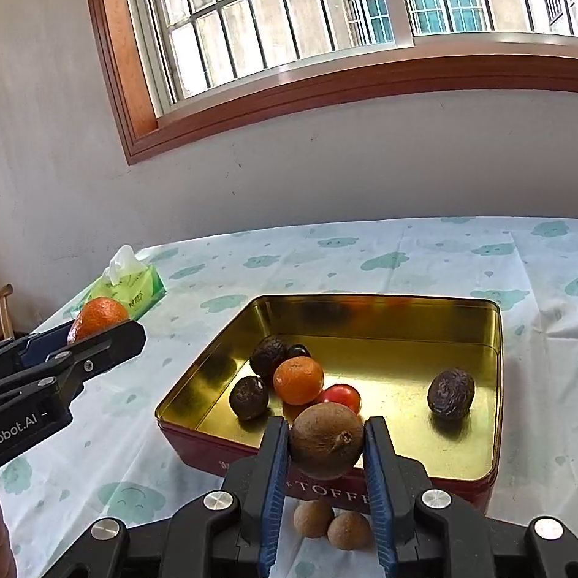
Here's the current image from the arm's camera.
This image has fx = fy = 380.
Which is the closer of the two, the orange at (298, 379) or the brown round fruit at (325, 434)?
the brown round fruit
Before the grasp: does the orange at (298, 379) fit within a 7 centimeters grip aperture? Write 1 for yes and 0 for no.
1
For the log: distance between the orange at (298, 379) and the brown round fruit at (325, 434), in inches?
approximately 7.4 inches
